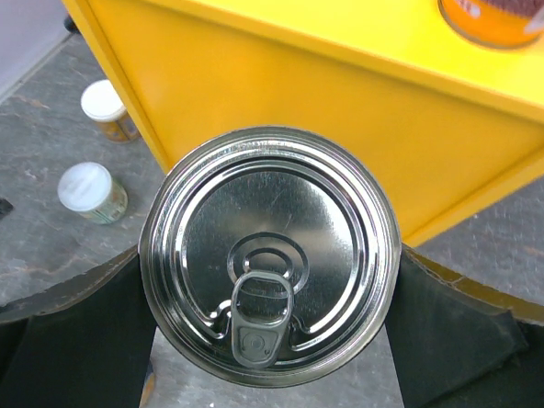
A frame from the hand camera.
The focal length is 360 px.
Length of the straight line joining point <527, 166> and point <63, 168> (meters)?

0.575 m

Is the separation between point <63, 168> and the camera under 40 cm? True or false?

False

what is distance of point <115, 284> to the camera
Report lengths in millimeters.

97 mm

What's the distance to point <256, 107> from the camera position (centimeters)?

29.4 cm

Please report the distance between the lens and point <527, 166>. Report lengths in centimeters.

23.5 cm

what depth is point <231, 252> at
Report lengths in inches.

4.6 in

